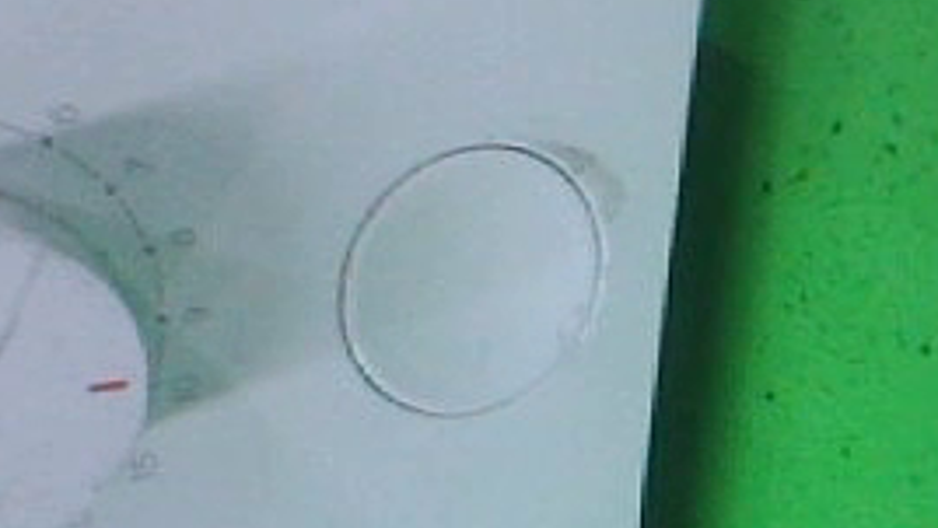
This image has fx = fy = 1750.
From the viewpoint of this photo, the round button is 0.214 m away.
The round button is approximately 0.035 m in width.
